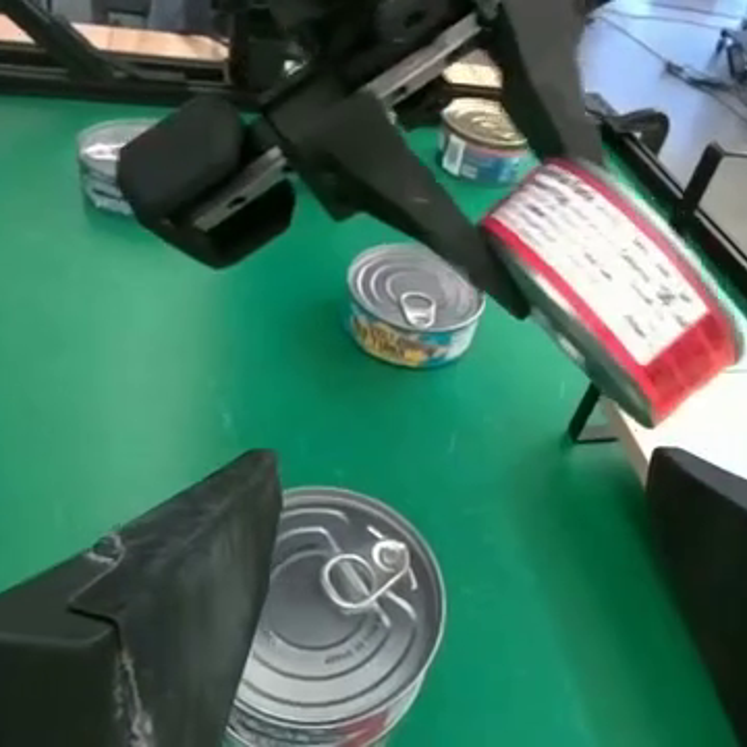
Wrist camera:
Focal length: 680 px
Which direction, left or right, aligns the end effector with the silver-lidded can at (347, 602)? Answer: Left
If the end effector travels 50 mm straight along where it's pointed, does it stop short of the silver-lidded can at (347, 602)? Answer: Yes
